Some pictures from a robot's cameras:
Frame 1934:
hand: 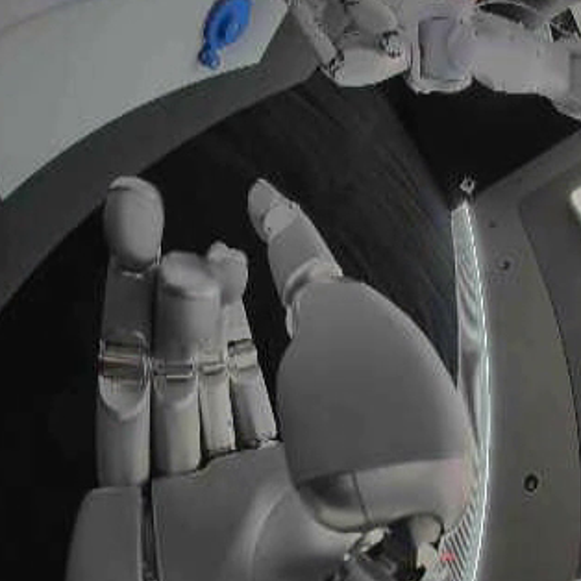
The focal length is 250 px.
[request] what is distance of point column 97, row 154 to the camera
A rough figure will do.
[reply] 211 mm.
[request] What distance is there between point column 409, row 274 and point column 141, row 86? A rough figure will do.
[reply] 1640 mm.
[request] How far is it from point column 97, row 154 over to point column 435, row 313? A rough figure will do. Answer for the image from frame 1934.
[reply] 1937 mm.
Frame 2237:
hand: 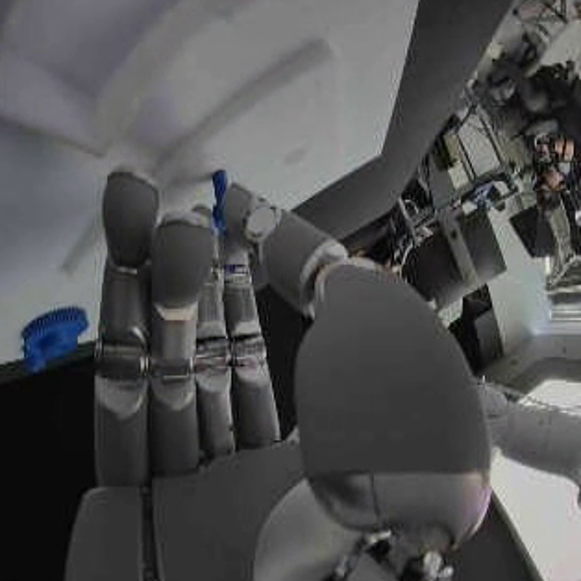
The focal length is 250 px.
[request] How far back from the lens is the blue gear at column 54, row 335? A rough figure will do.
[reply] 152 mm.
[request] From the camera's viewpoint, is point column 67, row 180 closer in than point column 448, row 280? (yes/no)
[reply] Yes.
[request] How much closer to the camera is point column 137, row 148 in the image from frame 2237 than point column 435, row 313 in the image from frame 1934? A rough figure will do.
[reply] 1561 mm.
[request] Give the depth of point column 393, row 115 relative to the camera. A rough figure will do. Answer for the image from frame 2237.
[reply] 181 mm.
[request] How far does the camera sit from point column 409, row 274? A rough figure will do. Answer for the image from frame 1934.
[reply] 1538 mm.
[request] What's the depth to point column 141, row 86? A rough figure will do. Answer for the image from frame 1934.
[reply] 188 mm.
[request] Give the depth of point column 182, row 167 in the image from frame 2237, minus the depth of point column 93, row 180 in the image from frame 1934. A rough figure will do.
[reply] -121 mm.
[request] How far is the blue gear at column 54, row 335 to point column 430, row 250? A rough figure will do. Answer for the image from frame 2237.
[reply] 1409 mm.
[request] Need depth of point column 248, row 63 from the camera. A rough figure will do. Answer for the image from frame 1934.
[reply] 344 mm.
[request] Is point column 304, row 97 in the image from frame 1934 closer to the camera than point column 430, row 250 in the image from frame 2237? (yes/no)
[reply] No.
